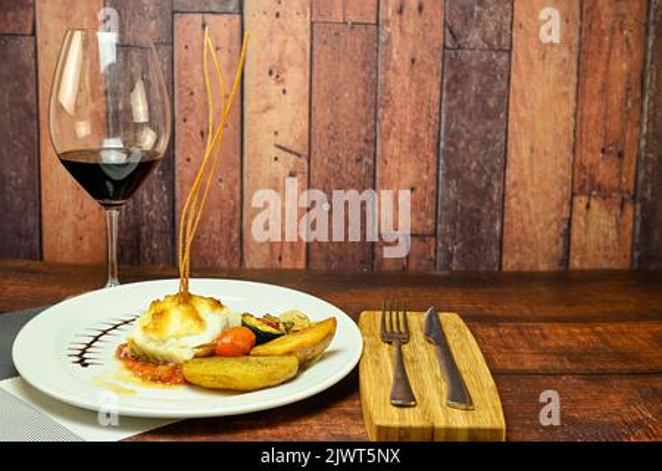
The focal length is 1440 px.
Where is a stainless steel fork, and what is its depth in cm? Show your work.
Location: (397, 340)
Edges: (389, 302), (403, 405)
Apparent span = √((403 - 389)² + (405 - 302)²) = 104 px
Real span ≈ 8.9 cm
Depth = focal length · real span / apparent span = 1440 · 8.9 / 104 = 123.2 cm
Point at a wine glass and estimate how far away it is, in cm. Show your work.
Location: (108, 119)
Edges: (105, 31), (116, 284)
Apparent span = √((116 - 105)² + (284 - 31)²) = 253 px
Real span ≈ 22.5 cm
Depth = focal length · real span / apparent span = 1440 · 22.5 / 253 = 128.1 cm
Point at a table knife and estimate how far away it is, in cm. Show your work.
Location: (447, 364)
Edges: (428, 309), (464, 409)
Apparent span = √((464 - 428)² + (409 - 309)²) = 106 px
Real span ≈ 8.4 cm
Depth = focal length · real span / apparent span = 1440 · 8.4 / 106 = 114.1 cm
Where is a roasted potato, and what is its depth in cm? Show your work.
Location: (240, 371)
Edges: (183, 373), (297, 370)
Apparent span = √((297 - 183)² + (373 - 370)²) = 114 px
Real span ≈ 8.8 cm
Depth = focal length · real span / apparent span = 1440 · 8.8 / 114 = 111.2 cm
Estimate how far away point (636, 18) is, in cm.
162.9
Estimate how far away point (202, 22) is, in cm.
160.7
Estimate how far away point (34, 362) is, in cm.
113.6
